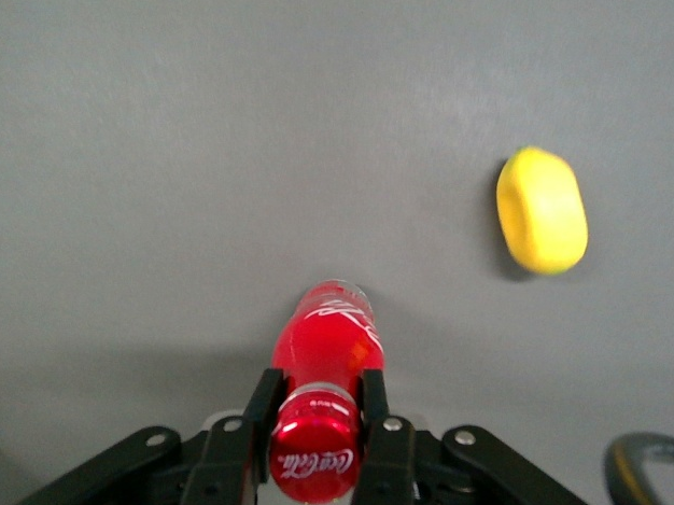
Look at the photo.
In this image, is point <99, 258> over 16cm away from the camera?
yes
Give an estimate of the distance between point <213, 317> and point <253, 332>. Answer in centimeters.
about 3.2cm
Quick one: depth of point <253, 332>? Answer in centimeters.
about 31.1cm
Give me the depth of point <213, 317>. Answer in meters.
about 0.312m
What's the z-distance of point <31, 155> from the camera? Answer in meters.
about 0.308m
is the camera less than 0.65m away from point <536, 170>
yes
